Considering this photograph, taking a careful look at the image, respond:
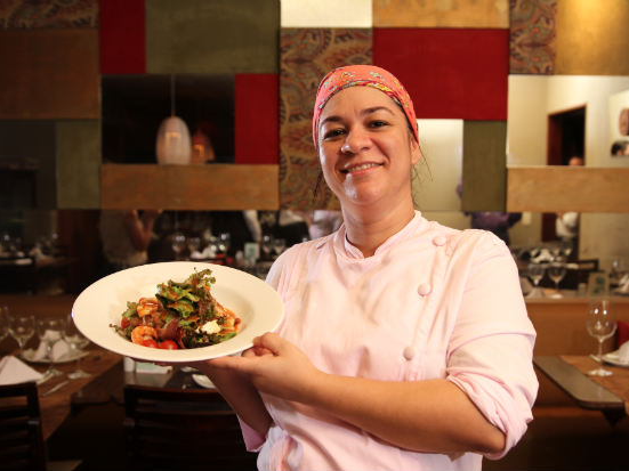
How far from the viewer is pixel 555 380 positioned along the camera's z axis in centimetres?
237

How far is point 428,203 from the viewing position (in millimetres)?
3549

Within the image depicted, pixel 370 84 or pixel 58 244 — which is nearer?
pixel 370 84

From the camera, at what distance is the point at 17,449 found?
6.57 feet

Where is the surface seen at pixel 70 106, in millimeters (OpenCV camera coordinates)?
(-1622, -856, 3533)

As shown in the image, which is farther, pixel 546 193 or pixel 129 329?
pixel 546 193

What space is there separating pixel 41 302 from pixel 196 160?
55.4 inches

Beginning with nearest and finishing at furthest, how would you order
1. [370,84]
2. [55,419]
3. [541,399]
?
[370,84], [55,419], [541,399]

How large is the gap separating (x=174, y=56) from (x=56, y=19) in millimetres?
816

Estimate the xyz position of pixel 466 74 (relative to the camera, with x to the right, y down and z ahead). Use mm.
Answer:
(986, -1045, 3455)

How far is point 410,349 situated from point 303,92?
9.12 feet

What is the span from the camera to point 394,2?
136 inches

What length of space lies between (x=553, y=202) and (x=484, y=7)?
134cm

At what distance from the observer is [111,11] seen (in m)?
3.48

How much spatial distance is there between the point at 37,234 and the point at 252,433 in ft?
10.2

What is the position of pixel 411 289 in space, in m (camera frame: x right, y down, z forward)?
(0.18, 0.10, 1.01)

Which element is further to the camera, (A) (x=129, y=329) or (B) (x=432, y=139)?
(B) (x=432, y=139)

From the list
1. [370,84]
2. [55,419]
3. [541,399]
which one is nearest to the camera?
[370,84]

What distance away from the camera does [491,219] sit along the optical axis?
3586 millimetres

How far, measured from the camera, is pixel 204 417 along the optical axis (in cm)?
192

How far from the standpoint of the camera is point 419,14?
3447 millimetres

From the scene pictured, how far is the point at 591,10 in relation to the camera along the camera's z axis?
3.46 m

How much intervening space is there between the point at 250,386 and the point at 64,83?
3173mm
